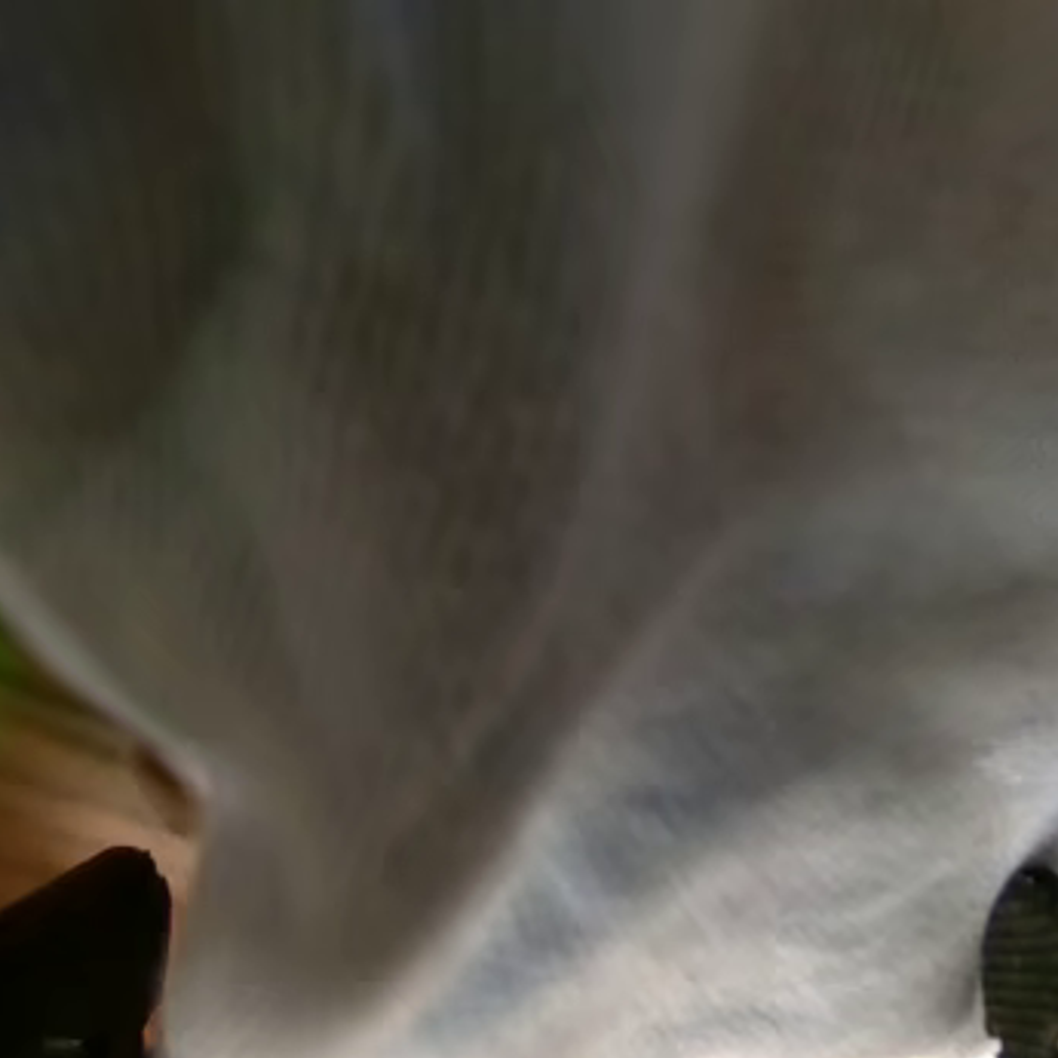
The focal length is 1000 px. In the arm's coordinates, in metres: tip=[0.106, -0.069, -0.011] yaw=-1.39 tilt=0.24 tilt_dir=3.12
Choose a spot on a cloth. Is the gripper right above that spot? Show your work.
Cloth: at (746, 455)
Going straight down, the gripper lands at: (574, 907)
Gap right in the image ≈ 0.011 m
Gap up in the image ≈ 0.052 m
Image right, in the arm's axes = (cos(yaw), sin(yaw)) = (cos(-1.39), sin(-1.39)) = (0.180, -0.984)
Image up, in the arm's axes = (-sin(yaw), cos(yaw)) = (0.984, 0.180)
Move = gap right · image right + gap up · image up = 0.011 · (0.180, -0.984) + 0.052 · (0.984, 0.180) = (0.053, -0.001) m
Goal = tip + move = (0.106, -0.069) + (0.053, -0.001) = (0.159, -0.070) m
Length of the move = √(0.053² + (-0.001)²) = 0.053 m
Lined up (within 0.02 m)? 0.053 ≥ 0.02, so no
